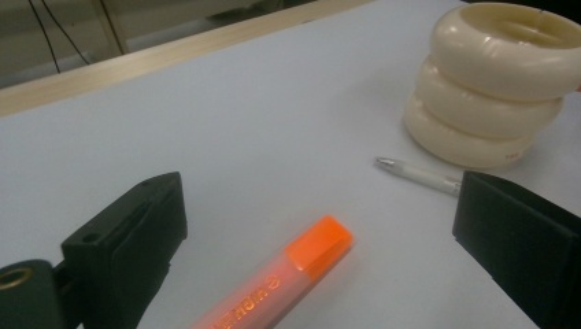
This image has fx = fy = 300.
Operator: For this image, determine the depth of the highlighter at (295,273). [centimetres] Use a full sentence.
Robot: The camera sees the highlighter at (295,273) at a depth of 16.5 centimeters.
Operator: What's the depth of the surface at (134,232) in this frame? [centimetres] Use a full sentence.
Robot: The estimated depth of the surface at (134,232) from the camera is 6.7 centimeters.
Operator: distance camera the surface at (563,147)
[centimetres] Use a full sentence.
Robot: The camera depth at the surface at (563,147) is 26.5 centimeters.
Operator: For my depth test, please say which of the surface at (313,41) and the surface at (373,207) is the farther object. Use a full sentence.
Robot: Between the surface at (313,41) and the surface at (373,207), the greater distance from the camera belongs to the surface at (313,41).
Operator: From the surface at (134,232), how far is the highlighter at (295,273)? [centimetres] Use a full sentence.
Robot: Taking depth into account, the surface at (134,232) and the highlighter at (295,273) are 11.4 centimeters apart.
